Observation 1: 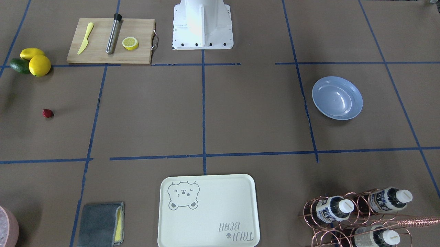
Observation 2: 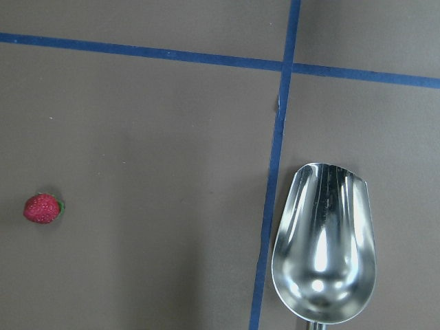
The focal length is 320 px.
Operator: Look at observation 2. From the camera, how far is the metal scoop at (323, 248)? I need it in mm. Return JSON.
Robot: {"result_mm": 314}
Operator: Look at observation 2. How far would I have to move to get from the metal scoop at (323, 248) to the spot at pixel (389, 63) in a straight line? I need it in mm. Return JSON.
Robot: {"result_mm": 197}
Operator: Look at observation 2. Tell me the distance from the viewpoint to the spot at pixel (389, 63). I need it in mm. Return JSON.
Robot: {"result_mm": 320}
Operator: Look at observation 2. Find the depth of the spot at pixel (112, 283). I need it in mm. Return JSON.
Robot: {"result_mm": 343}
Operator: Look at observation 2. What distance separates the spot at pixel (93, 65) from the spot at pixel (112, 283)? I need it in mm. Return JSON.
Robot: {"result_mm": 234}
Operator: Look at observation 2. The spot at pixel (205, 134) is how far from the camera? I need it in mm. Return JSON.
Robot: {"result_mm": 331}
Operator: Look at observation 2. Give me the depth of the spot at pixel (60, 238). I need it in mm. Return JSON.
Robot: {"result_mm": 343}
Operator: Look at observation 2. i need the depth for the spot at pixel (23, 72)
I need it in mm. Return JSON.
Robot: {"result_mm": 335}
